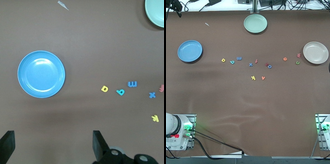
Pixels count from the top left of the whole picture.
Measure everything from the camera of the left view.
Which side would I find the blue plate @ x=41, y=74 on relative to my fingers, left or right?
left
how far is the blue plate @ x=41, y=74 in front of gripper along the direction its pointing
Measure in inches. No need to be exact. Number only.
16
